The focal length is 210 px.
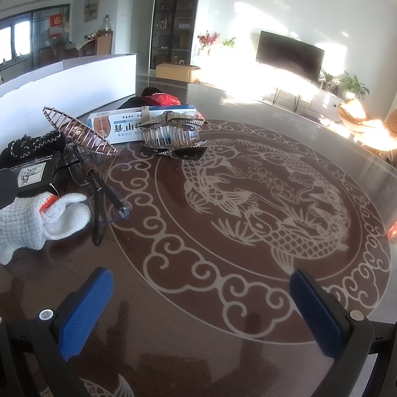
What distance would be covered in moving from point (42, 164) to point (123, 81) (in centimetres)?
30.9

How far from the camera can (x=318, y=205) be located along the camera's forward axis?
0.210 m

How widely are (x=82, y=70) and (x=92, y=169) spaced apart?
0.822ft

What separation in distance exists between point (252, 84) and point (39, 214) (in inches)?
114.15

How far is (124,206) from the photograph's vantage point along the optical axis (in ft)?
0.473

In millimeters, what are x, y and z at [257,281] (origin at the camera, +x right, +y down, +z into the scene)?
(43, 60, 140)

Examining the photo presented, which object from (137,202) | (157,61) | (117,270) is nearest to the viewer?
(117,270)

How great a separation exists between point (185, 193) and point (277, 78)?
2.748 m

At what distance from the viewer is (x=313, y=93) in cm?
209.1

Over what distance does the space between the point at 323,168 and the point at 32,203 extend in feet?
1.162

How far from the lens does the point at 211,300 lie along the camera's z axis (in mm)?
127

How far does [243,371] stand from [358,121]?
2.027 m

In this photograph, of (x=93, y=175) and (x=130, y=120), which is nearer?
(x=93, y=175)

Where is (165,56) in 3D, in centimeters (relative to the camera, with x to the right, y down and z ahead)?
(-54.4, -233.1, 282.2)

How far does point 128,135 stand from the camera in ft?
0.826

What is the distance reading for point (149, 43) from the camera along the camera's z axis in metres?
2.837

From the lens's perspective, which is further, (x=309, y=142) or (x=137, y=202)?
(x=309, y=142)

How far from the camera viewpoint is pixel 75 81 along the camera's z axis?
27.5 centimetres

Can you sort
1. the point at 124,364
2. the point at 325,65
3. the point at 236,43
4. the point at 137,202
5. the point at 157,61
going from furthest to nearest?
the point at 157,61, the point at 236,43, the point at 325,65, the point at 137,202, the point at 124,364

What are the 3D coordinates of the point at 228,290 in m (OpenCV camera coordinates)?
(0.020, 0.063, 0.133)

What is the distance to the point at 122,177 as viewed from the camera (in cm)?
20.8

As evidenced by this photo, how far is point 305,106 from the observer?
2.214m

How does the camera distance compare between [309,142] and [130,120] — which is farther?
[309,142]
